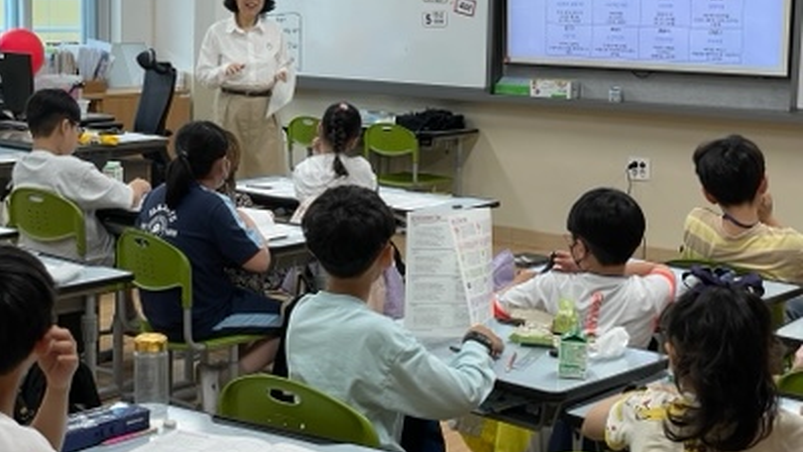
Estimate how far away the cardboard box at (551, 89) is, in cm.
813.3
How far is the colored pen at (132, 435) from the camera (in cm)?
255.2
